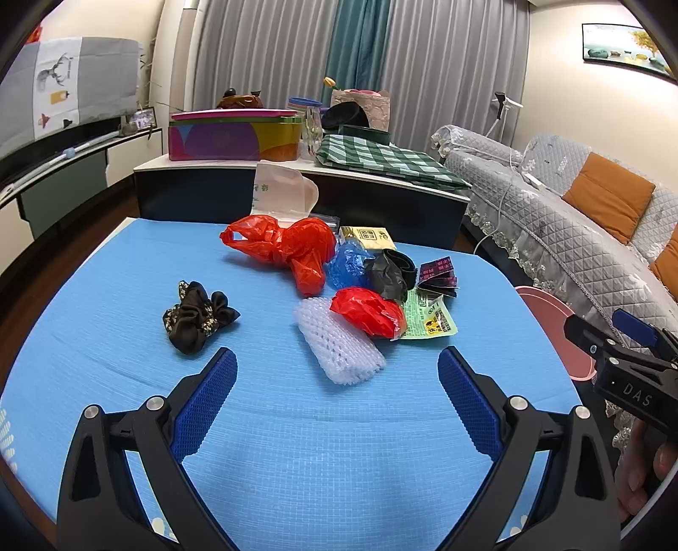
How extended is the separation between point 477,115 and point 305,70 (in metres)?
1.513

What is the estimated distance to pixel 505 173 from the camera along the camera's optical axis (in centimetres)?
104.1

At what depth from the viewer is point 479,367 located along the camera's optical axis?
23.2 centimetres

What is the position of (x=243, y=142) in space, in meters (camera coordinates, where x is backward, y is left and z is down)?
(-0.352, 0.150, -0.210)

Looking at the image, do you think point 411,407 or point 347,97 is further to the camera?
point 347,97

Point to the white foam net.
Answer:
(339,343)

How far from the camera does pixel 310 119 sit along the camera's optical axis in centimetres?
35.1

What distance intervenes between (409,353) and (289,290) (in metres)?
0.147

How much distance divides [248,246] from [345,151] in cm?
25.6

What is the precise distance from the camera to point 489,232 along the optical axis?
1.022 metres

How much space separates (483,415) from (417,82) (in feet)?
7.642

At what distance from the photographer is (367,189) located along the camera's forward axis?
369 mm

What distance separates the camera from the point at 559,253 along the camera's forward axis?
0.609 meters

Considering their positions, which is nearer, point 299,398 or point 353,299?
point 299,398

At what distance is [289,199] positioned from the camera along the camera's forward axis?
361mm

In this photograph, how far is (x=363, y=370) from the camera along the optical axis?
200 mm

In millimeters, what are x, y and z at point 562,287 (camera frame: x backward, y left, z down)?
(-590, -690, 34)

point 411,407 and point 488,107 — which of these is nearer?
point 411,407
